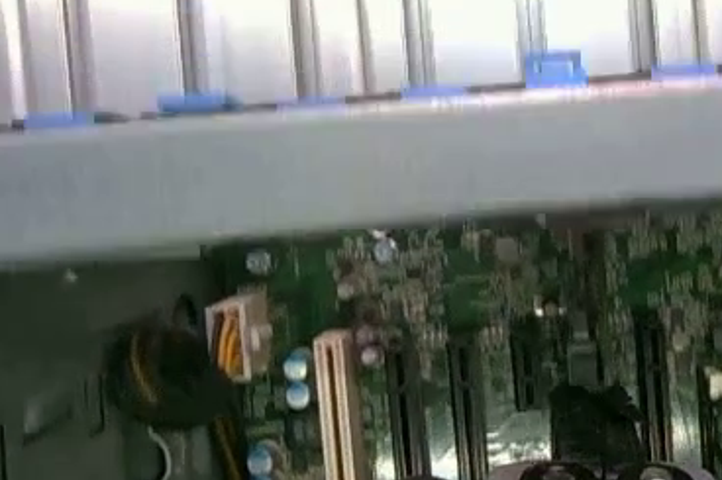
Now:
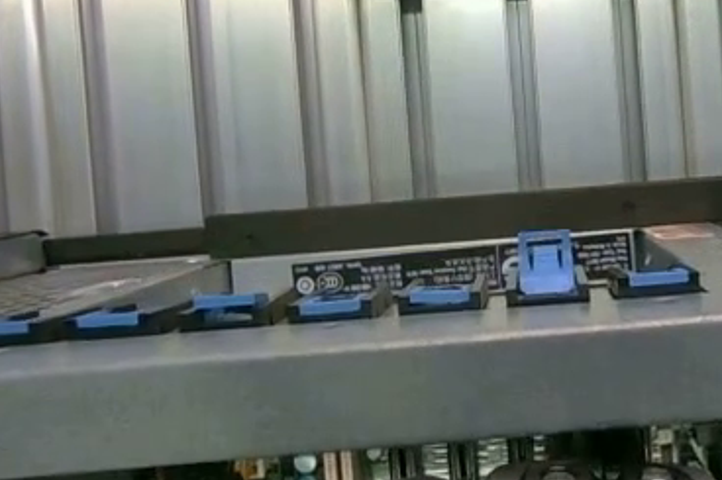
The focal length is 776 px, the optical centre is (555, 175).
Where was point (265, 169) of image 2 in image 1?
[253, 74]
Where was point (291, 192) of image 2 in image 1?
[280, 93]
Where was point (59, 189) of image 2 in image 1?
[35, 88]
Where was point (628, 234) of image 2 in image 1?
hidden
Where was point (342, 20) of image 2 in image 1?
out of view
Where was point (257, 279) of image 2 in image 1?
hidden
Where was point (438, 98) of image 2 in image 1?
out of view
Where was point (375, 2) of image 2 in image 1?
out of view
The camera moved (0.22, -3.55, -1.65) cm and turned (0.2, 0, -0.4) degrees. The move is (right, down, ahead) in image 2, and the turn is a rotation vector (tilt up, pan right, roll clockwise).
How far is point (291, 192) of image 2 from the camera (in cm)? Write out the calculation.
Same point in image 1: (280, 93)
Lens distortion: small
Corrected for the turn = (280, 93) rotated by (-0.2, 0, 0.4) degrees = (281, 94)
Shift in y = 94 − 192 = -98 px
Pixels from centre = 94 − 175 = -81 px
Depth = (focal length × move down − pixels from centre × move ahead) / shift = (776 × (-3.55) − (-81) × (-1.65)) / (-98) = (-2754.8 − 133.65) / (-98) = -2888.45 / (-98) = 29.5 cm
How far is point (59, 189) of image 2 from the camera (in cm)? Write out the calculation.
Same point in image 1: (35, 88)
Lens distortion: too large to triangulate
Estimated depth ≈ 28.3 cm
